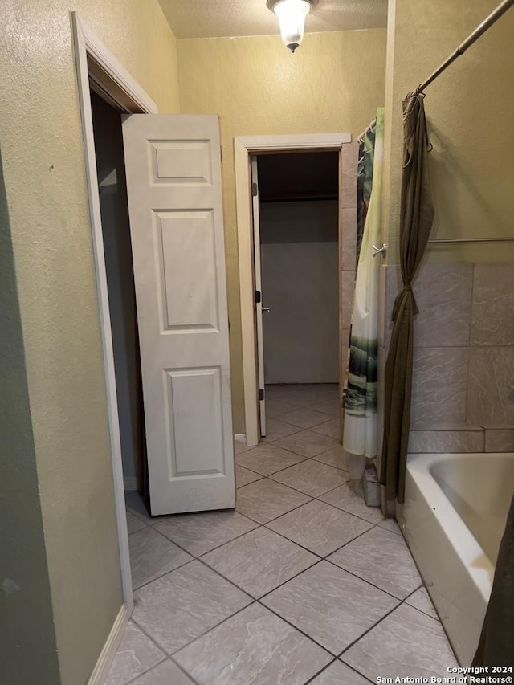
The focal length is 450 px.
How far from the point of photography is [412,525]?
1999 mm

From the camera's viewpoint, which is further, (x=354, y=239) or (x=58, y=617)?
(x=354, y=239)

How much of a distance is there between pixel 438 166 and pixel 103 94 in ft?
4.86

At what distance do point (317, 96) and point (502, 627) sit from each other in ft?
9.27

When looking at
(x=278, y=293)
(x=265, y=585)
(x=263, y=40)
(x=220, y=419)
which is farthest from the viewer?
(x=278, y=293)

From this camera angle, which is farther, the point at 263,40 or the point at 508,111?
the point at 263,40

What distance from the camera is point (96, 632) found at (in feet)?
4.71

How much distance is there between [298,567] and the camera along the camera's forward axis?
195cm

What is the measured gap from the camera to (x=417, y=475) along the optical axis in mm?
2006

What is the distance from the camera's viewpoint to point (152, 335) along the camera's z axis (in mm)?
2209

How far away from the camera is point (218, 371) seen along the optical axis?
2277mm

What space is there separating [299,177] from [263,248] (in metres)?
0.80

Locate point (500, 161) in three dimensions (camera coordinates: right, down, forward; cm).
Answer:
(109, -82, 204)

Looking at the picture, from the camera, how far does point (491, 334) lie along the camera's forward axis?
6.96 ft

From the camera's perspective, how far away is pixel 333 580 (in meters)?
1.86

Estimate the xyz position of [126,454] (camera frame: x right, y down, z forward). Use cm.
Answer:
(-77, 67, 269)

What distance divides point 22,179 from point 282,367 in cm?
393

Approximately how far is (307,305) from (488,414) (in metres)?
2.70

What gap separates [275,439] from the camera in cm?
339

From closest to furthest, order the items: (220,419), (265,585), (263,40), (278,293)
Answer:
(265,585), (220,419), (263,40), (278,293)

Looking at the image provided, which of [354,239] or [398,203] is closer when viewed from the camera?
[398,203]

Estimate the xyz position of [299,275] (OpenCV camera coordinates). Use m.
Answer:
(0.43, -0.69, 4.66)

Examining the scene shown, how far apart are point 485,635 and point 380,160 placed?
194 cm
